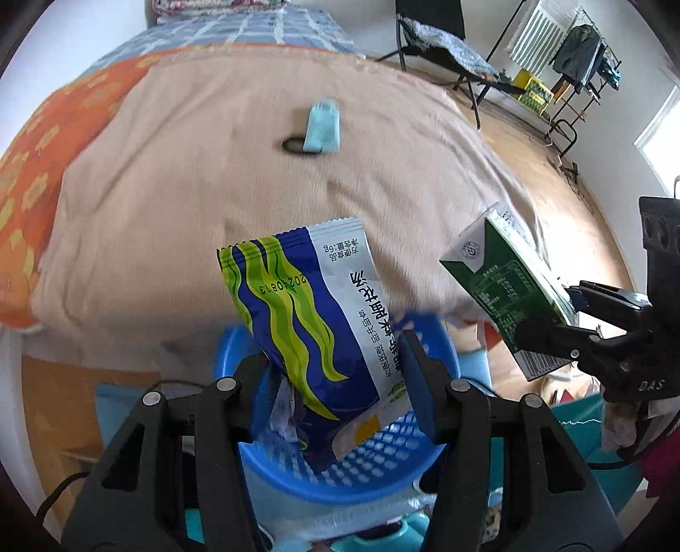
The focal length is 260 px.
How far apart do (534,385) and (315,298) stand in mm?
856

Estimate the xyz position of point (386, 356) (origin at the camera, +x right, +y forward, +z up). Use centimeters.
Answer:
(1.9, 10.4, -3.7)

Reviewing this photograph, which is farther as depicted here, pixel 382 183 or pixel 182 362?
pixel 182 362

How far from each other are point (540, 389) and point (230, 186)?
3.091ft

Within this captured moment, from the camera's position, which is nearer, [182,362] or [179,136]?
[179,136]

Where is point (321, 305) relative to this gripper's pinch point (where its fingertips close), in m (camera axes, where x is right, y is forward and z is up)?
(-0.008, -0.029, 0.020)

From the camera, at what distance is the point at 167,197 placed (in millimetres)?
187

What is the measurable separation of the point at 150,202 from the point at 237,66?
31.4 centimetres

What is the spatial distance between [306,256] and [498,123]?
2.158 meters

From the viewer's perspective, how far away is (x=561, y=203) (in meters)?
1.254

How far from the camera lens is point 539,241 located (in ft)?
1.080

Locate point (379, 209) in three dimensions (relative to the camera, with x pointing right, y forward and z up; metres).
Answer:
(0.037, 0.249, 0.057)

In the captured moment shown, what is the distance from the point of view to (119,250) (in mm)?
156

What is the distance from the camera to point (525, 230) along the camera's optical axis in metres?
0.325

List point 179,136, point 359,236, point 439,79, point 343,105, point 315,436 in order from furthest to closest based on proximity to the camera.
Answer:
point 439,79 → point 343,105 → point 179,136 → point 359,236 → point 315,436

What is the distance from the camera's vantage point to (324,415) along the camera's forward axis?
9.2 cm

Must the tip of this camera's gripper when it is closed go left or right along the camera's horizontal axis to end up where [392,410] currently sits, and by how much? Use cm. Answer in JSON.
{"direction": "right", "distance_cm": 2.4}

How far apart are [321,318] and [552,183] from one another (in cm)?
207.1

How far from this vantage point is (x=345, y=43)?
0.622m

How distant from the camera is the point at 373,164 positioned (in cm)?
27.6

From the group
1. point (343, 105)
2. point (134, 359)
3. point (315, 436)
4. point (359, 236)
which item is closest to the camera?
point (315, 436)

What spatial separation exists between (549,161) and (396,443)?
8.163ft

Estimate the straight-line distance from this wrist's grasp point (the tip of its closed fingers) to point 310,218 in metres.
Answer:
0.124

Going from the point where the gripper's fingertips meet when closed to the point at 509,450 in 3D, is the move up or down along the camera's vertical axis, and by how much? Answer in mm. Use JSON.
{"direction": "down", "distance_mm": 20}

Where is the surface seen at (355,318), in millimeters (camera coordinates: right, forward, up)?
(6, 104, -20)

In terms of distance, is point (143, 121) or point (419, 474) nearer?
point (419, 474)

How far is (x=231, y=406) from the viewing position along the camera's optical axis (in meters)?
0.068
